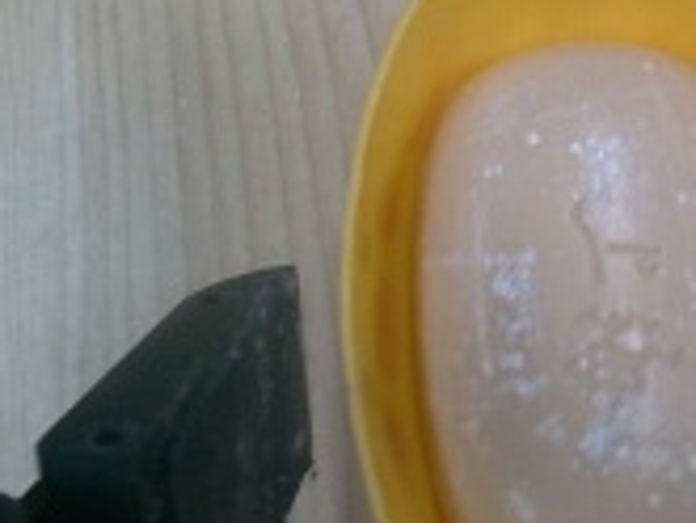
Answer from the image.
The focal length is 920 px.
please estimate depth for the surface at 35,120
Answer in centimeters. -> 21.2 cm
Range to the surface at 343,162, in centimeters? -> 19.6 cm
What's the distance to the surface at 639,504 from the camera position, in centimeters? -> 11.9 cm
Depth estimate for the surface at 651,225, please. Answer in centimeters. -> 12.5 cm
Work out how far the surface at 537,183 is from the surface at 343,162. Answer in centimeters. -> 7.3 cm
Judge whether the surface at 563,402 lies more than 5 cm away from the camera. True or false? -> True
